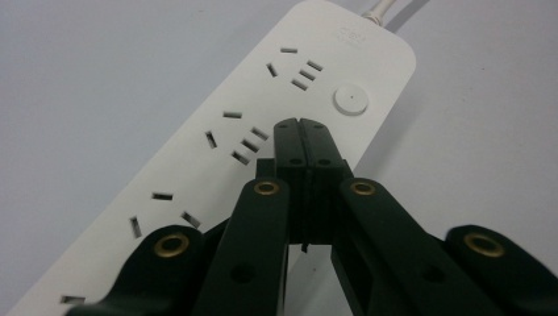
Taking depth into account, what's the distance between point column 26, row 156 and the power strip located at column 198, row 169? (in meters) Around 0.103 m
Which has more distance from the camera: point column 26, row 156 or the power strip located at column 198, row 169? Point column 26, row 156
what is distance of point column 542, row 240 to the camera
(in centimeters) Around 13.4 cm
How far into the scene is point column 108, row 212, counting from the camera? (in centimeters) Around 10.3 cm
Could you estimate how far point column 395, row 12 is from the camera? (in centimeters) Around 19.0 cm
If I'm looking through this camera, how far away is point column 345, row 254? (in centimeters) Around 7.6 cm
